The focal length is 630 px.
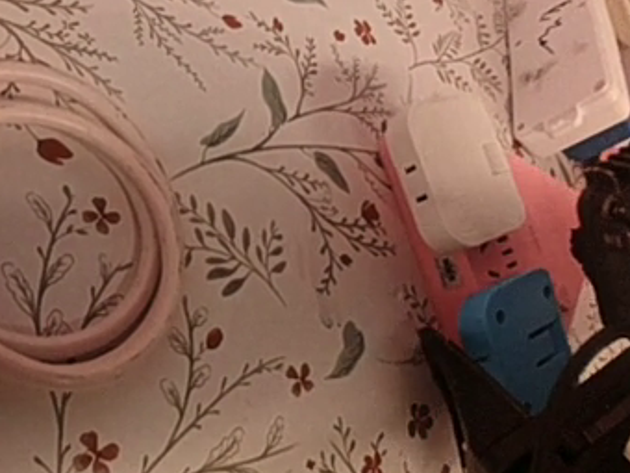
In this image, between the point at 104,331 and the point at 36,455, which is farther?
the point at 104,331

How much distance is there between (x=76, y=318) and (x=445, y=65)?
28.3cm

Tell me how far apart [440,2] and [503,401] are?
11.39 inches

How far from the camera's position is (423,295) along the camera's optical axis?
0.953 ft

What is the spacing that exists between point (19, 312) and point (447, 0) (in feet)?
1.172

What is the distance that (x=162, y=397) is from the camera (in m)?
0.189

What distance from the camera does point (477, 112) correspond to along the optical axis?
27.5 centimetres

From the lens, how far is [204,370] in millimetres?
203

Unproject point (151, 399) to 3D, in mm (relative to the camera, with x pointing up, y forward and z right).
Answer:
(-51, 187, -50)

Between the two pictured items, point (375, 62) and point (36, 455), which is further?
point (375, 62)

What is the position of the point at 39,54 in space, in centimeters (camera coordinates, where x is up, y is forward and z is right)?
(6.3, 19.6, -9.4)

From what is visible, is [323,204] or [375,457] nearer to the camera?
[375,457]

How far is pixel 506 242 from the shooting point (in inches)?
10.79

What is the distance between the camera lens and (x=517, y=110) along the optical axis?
0.409m

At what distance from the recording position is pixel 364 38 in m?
0.327

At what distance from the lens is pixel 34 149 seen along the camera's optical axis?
0.608 ft

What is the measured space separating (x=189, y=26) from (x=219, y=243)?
9.4 cm

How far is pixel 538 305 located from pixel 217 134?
150 millimetres

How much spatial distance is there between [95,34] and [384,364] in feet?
0.571

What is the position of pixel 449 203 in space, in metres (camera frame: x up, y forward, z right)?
(0.013, 0.255, 0.055)

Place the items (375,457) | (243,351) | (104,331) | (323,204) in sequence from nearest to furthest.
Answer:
(104,331)
(243,351)
(375,457)
(323,204)

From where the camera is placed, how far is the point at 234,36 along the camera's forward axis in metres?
0.262

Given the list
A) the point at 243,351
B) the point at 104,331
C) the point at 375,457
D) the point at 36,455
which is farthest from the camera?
the point at 375,457
